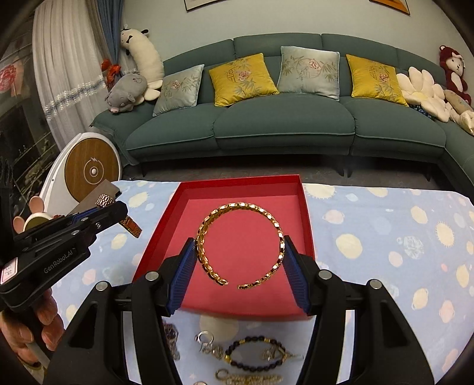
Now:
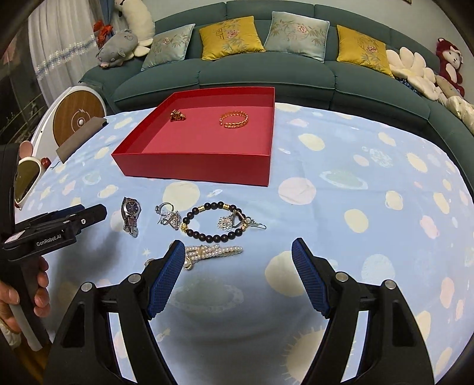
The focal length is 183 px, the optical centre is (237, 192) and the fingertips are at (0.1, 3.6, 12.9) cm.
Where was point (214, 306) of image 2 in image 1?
out of view
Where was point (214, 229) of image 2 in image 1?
[256, 361]
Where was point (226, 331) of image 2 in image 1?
out of view
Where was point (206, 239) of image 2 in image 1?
[249, 369]
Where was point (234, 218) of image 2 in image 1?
[274, 352]
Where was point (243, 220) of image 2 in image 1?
[283, 353]
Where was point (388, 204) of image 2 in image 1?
[414, 305]
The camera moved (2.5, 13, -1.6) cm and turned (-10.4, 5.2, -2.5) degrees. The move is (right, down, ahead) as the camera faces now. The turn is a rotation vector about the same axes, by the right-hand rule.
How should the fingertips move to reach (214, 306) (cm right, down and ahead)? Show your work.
Same point in image 1: out of view, so can't triangulate
Depth: about 14.3 cm
Right of the camera: about -2.0 cm
Down from the camera: about 10.6 cm
From the fingertips = (right, down, depth) - fingertips = (-2.0, 10.6, 14.3) - (0.1, 3.6, 12.9) = (-2.1, 7.0, 1.4) cm
Would the fingertips close on that exact spot? no
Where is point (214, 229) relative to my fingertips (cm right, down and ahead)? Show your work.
Same point in image 1: (256, 361)
Lens distortion: too large to triangulate
Depth: about 19.6 cm
Right of the camera = (x - centre x) * depth / focal length = (214 - 237) * 19.6 / 183 = -2.5 cm
Down from the camera = (y - centre y) * depth / focal length = (229 - 192) * 19.6 / 183 = 4.0 cm
From the fingertips = (right, down, depth) - fingertips = (-2.5, 4.0, 19.6) - (0.1, 3.6, 12.9) = (-2.6, 0.4, 6.7) cm
Would the fingertips close on that exact spot? no
